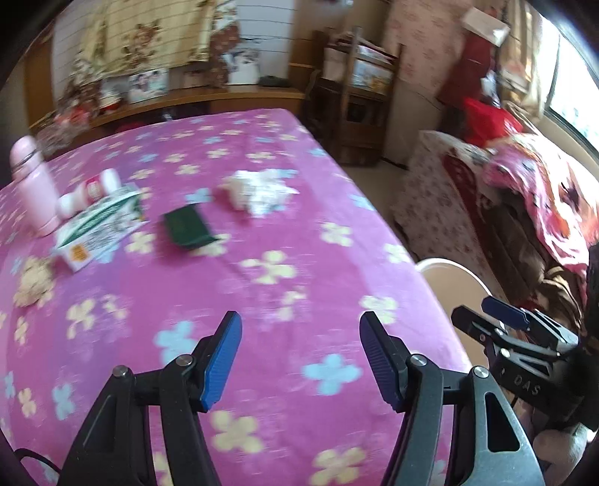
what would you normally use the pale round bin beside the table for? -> holding trash
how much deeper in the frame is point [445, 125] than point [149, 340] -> Approximately 94.8 cm.
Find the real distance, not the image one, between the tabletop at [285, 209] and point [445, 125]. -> 151.3 cm or so.
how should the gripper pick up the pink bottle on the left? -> around its body, keeping it upright
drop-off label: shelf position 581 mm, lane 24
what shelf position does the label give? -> 581 mm
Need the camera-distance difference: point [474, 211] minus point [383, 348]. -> Point [474, 211] is farther by 46.3 cm.
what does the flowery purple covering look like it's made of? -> it looks like a thin sheet of plastic or fabric.
